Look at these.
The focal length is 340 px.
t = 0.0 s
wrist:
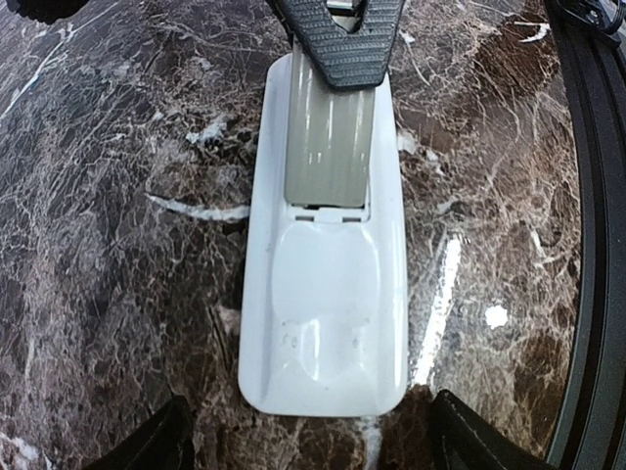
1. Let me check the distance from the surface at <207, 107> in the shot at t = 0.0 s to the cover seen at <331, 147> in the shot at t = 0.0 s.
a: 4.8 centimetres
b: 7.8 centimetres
b
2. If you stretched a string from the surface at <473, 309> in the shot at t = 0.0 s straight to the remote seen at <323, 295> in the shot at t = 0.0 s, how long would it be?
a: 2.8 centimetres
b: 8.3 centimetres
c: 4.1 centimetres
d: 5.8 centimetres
d
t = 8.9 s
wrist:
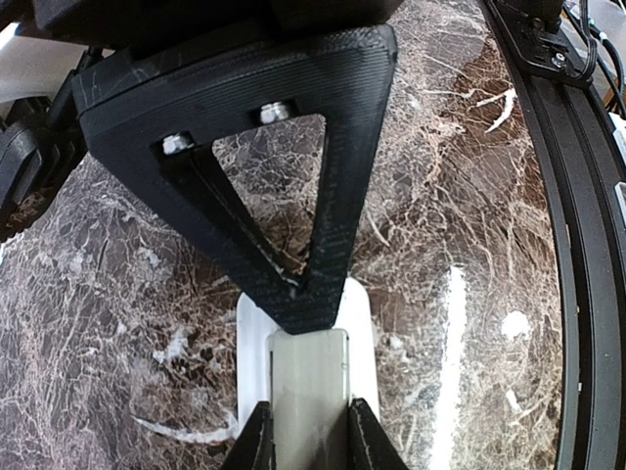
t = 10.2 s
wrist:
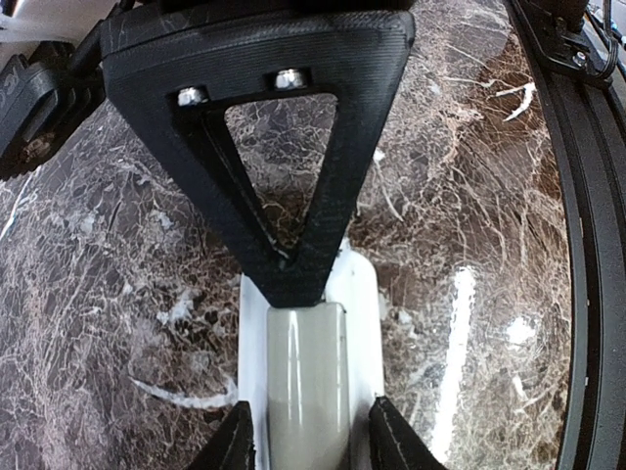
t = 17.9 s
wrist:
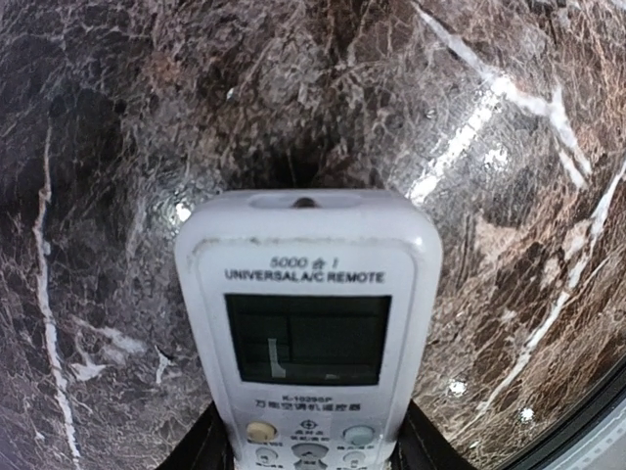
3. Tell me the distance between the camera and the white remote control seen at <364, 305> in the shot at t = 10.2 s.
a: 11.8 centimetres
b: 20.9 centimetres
a
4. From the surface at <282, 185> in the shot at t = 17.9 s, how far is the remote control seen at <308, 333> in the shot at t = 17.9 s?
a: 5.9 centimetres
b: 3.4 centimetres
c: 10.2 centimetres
b
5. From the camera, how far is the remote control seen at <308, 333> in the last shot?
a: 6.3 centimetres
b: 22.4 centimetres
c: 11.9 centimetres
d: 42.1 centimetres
a
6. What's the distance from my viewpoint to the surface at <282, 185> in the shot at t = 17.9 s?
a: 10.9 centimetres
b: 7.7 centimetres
b
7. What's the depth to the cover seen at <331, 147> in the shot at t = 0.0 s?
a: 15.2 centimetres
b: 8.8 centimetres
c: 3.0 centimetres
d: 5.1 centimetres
b
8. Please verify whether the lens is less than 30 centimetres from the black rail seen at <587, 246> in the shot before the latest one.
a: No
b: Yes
b
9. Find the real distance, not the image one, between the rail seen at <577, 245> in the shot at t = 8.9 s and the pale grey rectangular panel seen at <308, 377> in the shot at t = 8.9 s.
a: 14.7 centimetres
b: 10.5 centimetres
a
